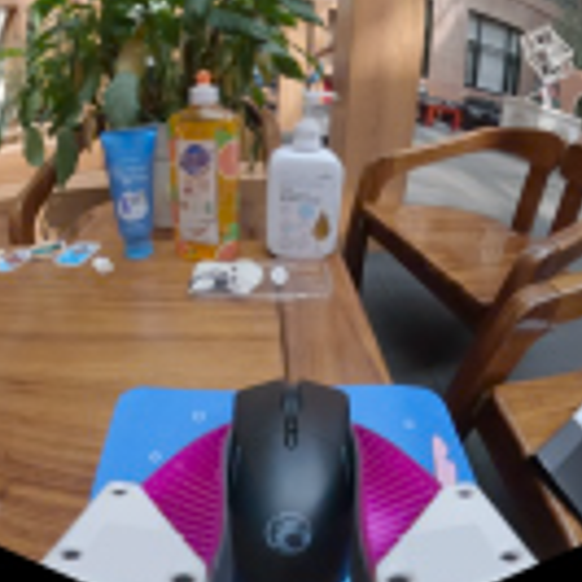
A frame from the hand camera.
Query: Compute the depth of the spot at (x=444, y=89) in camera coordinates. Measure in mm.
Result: Estimated at 6120 millimeters.
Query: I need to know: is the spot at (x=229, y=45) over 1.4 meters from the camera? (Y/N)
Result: N
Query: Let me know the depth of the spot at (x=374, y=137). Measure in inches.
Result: Roughly 55.6 inches from the viewpoint.
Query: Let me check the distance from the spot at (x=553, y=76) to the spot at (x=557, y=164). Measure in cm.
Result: Straight line: 482.4 centimeters.
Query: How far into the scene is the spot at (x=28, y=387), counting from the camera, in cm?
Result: Around 25.8 centimeters.
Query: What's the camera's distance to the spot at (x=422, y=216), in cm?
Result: That's 109.4 centimeters.
